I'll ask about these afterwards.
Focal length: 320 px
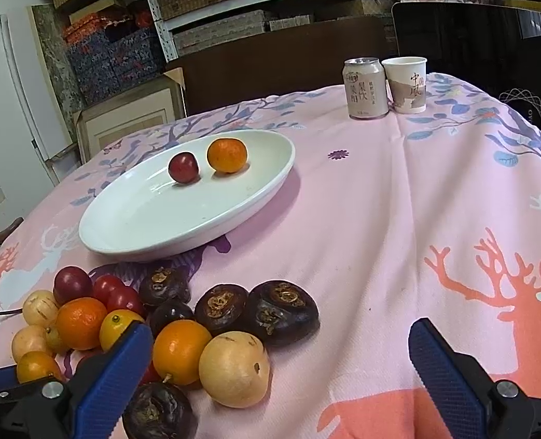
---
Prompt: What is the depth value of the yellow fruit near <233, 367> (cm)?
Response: 14.2

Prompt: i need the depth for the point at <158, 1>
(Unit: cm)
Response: 105.5

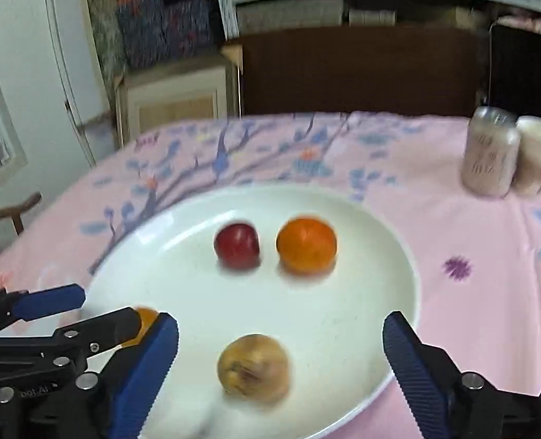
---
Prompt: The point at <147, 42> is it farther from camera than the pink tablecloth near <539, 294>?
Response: Yep

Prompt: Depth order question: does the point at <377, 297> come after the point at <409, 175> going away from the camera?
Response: Nope

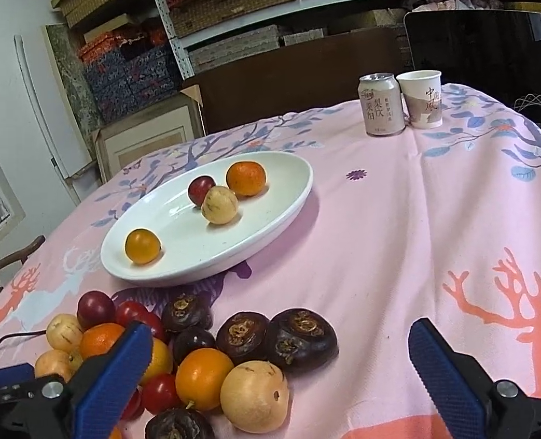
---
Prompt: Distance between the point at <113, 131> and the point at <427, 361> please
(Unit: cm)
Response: 163.1

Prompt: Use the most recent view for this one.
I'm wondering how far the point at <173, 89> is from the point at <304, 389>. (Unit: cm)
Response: 147.8

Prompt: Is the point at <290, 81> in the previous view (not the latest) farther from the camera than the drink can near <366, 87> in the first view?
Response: Yep

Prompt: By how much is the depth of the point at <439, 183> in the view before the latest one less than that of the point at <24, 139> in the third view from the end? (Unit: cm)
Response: 78.4

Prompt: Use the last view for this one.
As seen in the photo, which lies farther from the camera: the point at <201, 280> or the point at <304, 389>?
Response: point at <201, 280>

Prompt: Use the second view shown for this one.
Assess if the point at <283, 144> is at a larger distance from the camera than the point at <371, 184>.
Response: Yep

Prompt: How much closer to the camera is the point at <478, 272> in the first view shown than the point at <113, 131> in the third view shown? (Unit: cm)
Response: 122.6

